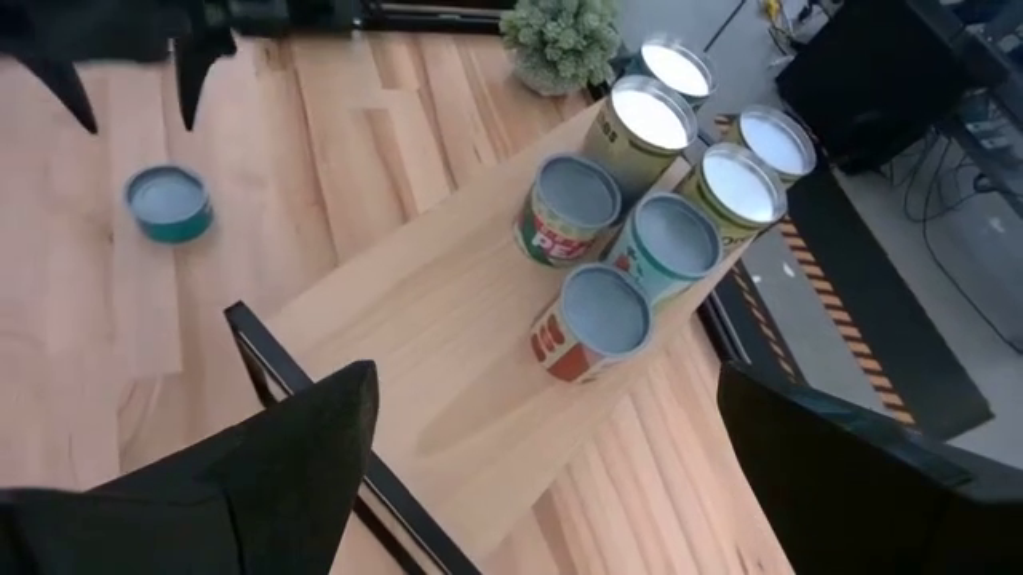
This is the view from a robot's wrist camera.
Prompt: Which direction, right or left in the image, do you nudge the teal-sided can near <165, 190> to move it farther from the tomato-labelled can near <592, 329>?
Response: Left.

Prompt: Which way should I push the teal-sided can near <165, 190> to get it farther from the tomato-labelled can near <592, 329>: right or left, from the camera's view?
Response: Left.

